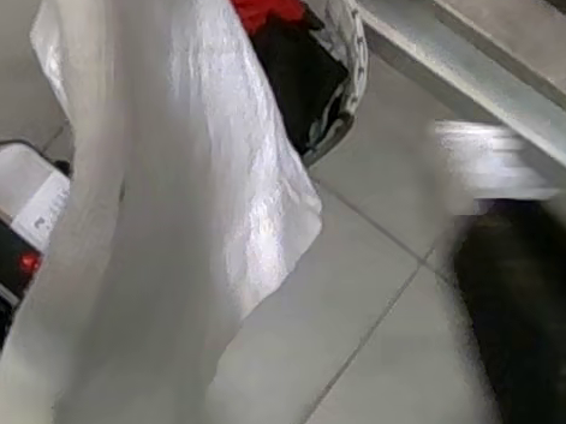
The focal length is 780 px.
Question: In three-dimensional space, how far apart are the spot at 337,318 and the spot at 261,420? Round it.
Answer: They're about 19 cm apart.

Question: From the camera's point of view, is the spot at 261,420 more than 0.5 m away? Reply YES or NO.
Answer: YES

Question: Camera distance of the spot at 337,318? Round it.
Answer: Looks like 123 cm.

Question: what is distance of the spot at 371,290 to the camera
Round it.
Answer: That's 124 cm.

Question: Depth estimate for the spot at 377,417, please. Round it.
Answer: Its depth is about 122 cm.

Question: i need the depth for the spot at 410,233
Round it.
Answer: Roughly 125 cm.

